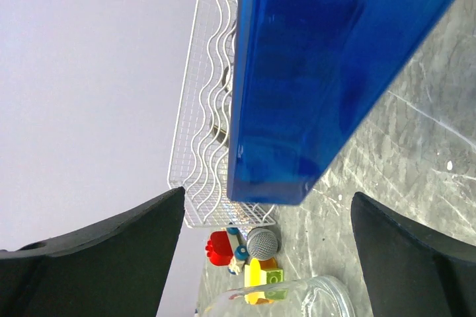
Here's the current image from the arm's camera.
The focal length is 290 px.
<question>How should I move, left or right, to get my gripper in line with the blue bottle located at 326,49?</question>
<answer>right</answer>
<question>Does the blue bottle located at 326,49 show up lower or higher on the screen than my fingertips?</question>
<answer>higher</answer>
